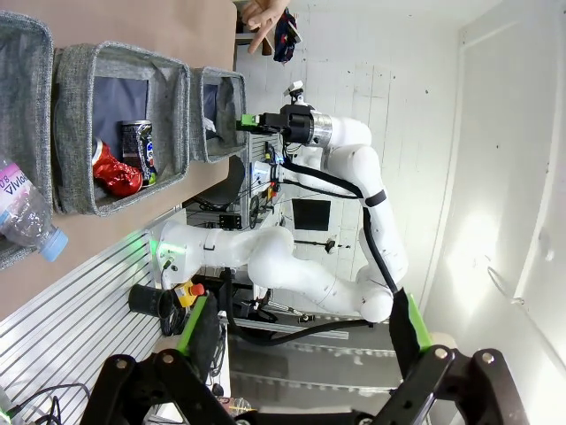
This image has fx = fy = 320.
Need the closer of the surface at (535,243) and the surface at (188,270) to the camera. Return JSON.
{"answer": "surface at (188,270)"}
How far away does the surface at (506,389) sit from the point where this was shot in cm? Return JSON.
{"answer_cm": 7}
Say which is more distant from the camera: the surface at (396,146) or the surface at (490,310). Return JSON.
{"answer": "surface at (396,146)"}
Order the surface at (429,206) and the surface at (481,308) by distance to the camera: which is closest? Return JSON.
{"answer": "surface at (481,308)"}
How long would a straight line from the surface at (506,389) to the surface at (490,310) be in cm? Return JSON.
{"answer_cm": 302}
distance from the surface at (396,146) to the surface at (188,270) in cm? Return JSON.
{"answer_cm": 314}
